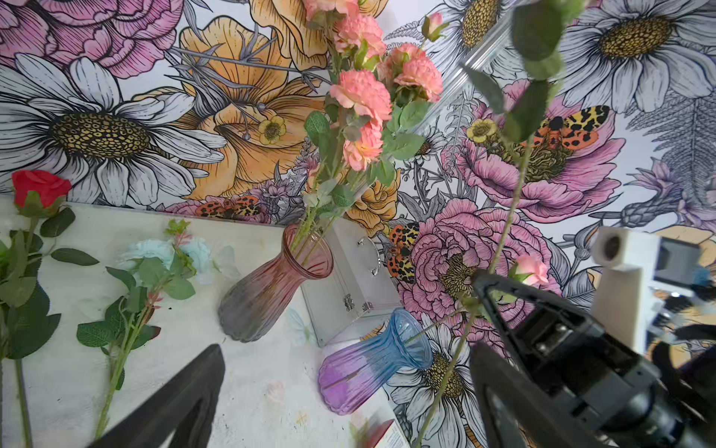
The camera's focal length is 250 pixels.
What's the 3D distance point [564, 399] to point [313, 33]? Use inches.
I get 20.6 inches.
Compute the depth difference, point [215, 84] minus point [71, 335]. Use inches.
Roughly 3.3 inches.
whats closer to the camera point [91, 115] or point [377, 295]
Point [91, 115], I think.
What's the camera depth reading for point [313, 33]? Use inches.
Around 16.5 inches.
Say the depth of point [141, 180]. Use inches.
The camera is 18.0 inches from point [141, 180].
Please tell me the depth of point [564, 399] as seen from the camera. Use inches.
I'd say 7.3 inches.
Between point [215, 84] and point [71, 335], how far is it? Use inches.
About 14.7 inches.
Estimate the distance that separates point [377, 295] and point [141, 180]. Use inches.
Around 20.1 inches.
